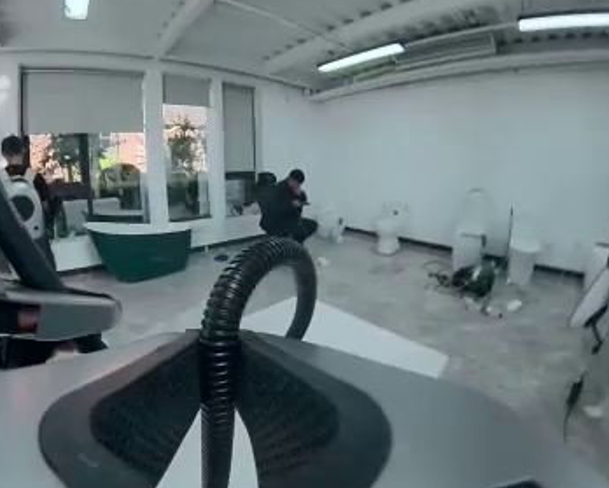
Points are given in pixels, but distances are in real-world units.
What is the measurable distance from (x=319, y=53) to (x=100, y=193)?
3.44 meters

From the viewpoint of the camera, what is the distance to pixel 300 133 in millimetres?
4620

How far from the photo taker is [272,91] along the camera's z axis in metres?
3.99

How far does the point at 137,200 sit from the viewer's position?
9.990 ft

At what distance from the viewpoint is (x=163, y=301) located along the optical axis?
2.31 m

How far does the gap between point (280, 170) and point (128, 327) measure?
3474 millimetres

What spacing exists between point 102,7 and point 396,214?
4.48 metres

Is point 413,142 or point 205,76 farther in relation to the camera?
point 413,142

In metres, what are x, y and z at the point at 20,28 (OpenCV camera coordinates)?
(-2.720, -2.192, 1.091)

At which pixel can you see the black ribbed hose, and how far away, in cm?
(216, 347), 10.8 cm

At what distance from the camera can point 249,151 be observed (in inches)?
162.73

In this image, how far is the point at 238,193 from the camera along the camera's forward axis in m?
4.28

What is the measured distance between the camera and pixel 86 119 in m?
2.22

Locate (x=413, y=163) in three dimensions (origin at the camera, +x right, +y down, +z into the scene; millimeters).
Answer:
(1684, -1152, 3956)

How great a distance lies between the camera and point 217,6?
1867 mm

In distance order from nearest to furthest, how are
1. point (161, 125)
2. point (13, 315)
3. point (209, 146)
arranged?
1. point (13, 315)
2. point (161, 125)
3. point (209, 146)

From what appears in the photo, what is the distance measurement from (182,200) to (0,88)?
2813mm

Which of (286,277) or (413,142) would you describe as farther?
(413,142)
